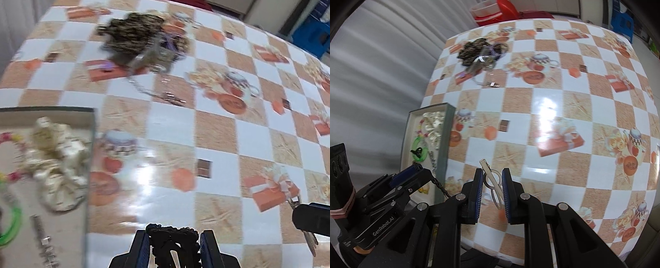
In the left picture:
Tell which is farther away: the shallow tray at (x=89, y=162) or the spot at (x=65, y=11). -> The spot at (x=65, y=11)
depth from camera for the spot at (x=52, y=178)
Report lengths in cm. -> 22.1cm
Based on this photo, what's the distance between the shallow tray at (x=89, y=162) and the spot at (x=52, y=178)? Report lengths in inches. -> 1.8in
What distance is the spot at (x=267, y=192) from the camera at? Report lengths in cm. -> 29.8cm
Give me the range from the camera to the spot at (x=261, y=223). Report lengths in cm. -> 27.1cm
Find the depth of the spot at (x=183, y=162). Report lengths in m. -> 0.294m
